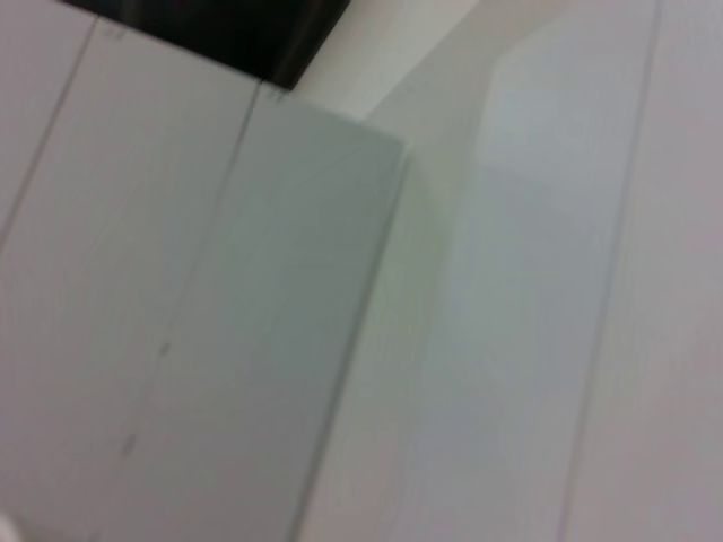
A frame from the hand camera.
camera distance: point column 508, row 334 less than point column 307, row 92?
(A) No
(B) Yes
B
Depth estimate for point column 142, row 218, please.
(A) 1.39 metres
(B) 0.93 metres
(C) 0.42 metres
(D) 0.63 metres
A
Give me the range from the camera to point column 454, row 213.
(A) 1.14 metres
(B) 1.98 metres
A
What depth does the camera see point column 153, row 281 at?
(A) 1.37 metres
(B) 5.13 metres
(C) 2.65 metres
A
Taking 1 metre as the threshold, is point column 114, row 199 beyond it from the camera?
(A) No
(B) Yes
B
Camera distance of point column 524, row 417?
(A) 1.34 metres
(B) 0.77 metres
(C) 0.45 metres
B
